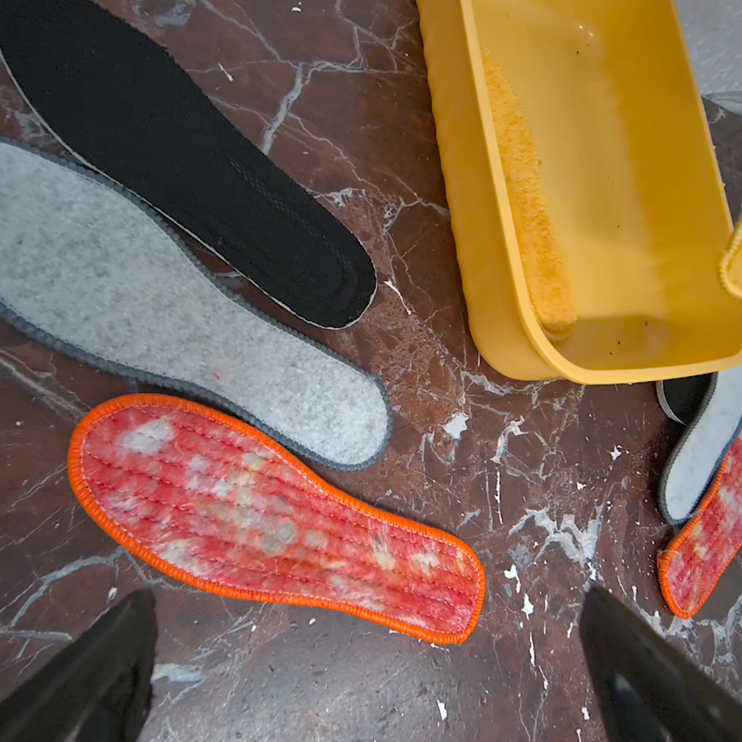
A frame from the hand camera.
Measured point to point, the black insole seen at (175,155) and the red-orange insole seen at (274,520) are 19.3 cm apart.
Taking its longest dimension, the red-orange insole seen at (274,520) measures about 23.9 cm.
The distance from the camera to the grey insole seen at (136,299) is 21.2 cm.
